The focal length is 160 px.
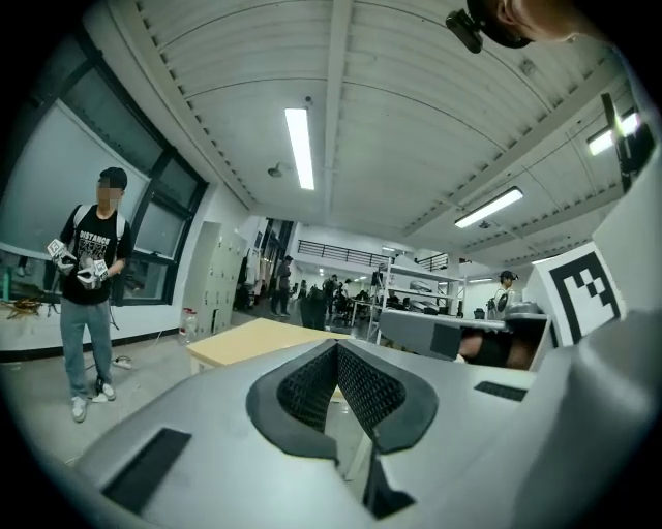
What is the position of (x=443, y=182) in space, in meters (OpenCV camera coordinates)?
(1.495, -1.138, 1.797)

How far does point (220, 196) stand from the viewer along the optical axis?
90.06 inches

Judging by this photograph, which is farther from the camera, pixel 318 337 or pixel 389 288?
pixel 389 288

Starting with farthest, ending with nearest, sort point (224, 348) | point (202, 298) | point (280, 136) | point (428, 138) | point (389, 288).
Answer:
point (389, 288) > point (202, 298) > point (280, 136) > point (428, 138) > point (224, 348)

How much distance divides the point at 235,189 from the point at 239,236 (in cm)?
93.2

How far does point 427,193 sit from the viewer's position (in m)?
2.122

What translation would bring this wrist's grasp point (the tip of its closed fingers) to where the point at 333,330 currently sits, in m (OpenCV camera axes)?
(-0.066, 1.508, 3.391)

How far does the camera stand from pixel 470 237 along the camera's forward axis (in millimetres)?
2974

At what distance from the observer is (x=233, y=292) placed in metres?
2.645

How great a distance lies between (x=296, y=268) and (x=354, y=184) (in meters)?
3.540

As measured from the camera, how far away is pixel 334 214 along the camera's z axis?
339.6 centimetres

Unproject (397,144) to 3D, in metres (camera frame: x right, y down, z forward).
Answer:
(0.696, -1.354, 1.454)

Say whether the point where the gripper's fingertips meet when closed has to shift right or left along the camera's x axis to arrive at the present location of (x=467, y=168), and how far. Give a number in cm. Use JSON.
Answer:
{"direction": "right", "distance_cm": 162.0}

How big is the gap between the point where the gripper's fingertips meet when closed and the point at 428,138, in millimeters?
2056

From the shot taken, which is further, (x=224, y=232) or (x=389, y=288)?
(x=389, y=288)

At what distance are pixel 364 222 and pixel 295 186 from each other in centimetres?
166.6

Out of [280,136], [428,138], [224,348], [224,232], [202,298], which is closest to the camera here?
[224,348]

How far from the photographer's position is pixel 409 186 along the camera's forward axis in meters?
2.086

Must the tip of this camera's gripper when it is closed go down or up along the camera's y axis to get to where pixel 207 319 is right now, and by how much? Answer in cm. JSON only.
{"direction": "down", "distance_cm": 82.7}

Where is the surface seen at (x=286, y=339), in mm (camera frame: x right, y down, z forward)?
(-377, 573, 1084)

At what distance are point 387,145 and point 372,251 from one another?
155.56 inches

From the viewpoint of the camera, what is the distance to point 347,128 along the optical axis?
1.389m

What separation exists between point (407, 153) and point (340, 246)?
149.00 inches

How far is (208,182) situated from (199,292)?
1909mm

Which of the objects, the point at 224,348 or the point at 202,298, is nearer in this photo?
the point at 224,348

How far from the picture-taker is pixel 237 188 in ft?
8.442

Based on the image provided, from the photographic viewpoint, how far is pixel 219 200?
2293 millimetres
